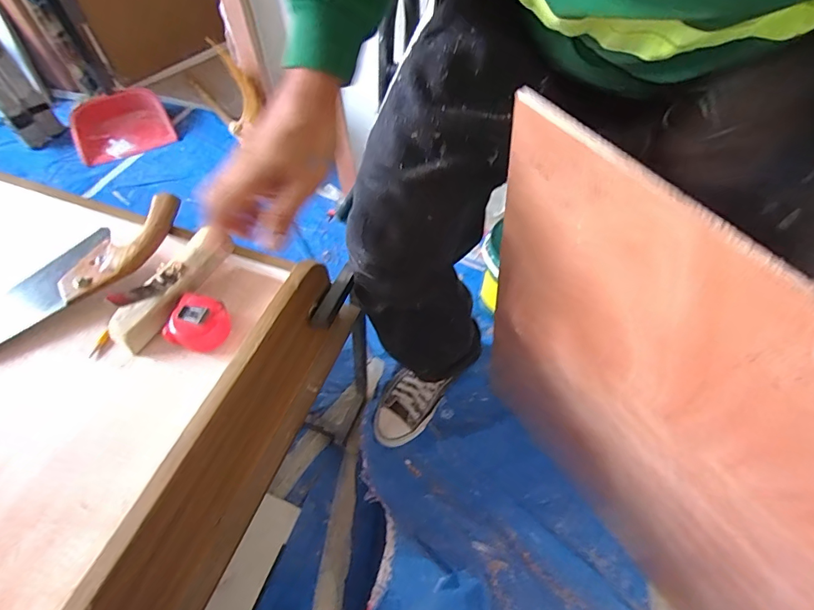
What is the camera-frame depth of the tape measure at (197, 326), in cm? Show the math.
Edges: (171, 312), (228, 335)
True size across the line of sight ≈ 7.6 cm
Apparent size = √((228 - 171)² + (335 - 312)²) = 61 px
Focal length ≈ 430 px
Distance from the camera = focal length · true size / apparent size = 430 · 7.6 / 61 = 53.6 cm
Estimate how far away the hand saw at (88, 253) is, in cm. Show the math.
Edges: (13, 297), (178, 199)
True size across the line of sight ≈ 25.5 cm
Apparent size = √((178 - 13)² + (297 - 199)²) = 192 px
Distance from the camera = focal length · true size / apparent size = 430 · 25.5 / 192 = 57.1 cm
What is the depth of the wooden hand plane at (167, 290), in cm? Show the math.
Edges: (213, 230), (111, 339)
True size across the line of sight ≈ 19.1 cm
Apparent size = √((213 - 111)² + (339 - 230)²) = 149 px
Distance from the camera = focal length · true size / apparent size = 430 · 19.1 / 149 = 55.1 cm
